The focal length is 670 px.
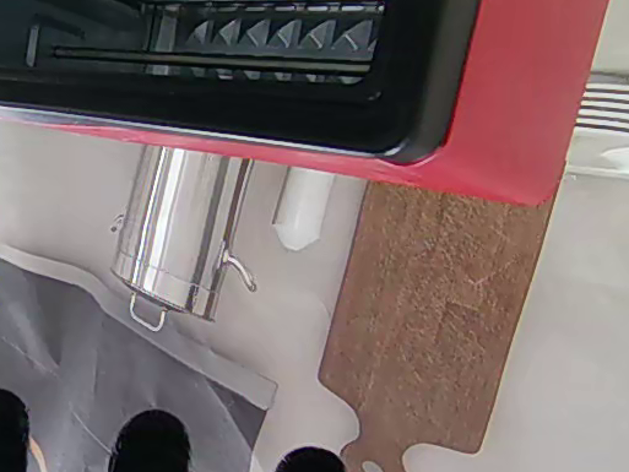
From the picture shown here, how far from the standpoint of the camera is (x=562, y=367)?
20.06 inches

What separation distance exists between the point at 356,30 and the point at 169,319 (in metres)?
0.432

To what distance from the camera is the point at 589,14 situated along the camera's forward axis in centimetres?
28.5

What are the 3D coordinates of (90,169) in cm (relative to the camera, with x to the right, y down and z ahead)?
(-28.6, -8.6, 82.3)

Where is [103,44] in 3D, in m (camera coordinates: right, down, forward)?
(-0.127, -0.116, 0.392)

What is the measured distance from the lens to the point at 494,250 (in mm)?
535

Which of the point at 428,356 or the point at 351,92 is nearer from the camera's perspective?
the point at 351,92

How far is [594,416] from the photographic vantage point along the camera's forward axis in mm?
498

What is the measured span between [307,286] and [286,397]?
0.105 m

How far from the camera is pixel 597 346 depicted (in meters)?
0.501

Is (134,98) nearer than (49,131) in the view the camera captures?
Yes

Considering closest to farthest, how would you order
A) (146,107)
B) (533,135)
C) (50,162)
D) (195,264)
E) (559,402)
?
(146,107) → (533,135) → (559,402) → (195,264) → (50,162)

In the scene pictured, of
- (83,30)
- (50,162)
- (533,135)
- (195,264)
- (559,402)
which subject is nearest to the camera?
(533,135)

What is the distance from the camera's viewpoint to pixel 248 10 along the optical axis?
0.395m

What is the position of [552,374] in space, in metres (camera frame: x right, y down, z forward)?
(0.158, 0.097, 0.513)

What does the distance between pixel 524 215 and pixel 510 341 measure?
0.297ft

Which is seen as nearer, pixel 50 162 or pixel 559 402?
pixel 559 402

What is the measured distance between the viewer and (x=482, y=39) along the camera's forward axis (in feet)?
0.620

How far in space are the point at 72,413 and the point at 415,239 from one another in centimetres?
50.6

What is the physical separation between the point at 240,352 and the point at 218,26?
34.2cm

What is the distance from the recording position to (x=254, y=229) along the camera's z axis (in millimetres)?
654

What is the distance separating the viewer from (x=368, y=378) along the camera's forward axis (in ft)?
1.898

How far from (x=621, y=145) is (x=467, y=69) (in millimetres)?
348
